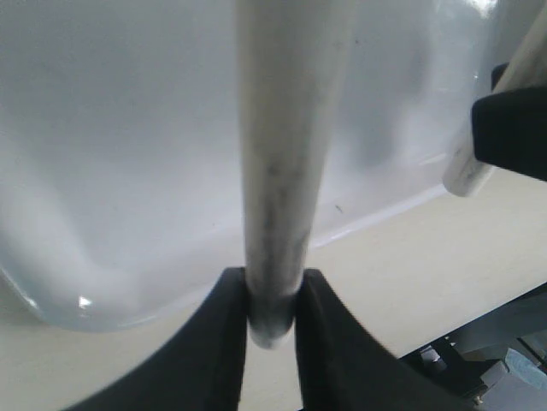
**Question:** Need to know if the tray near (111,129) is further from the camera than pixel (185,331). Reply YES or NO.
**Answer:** YES

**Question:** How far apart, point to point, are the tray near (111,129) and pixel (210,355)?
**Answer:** About 68 mm, straight-line.

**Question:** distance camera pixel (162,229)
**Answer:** Roughly 141 mm from the viewpoint.

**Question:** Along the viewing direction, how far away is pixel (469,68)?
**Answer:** About 162 mm from the camera.

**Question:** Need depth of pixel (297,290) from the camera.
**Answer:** Close to 103 mm.

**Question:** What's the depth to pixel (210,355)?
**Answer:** 74 mm, roughly.

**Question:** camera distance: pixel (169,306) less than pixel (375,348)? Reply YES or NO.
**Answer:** NO

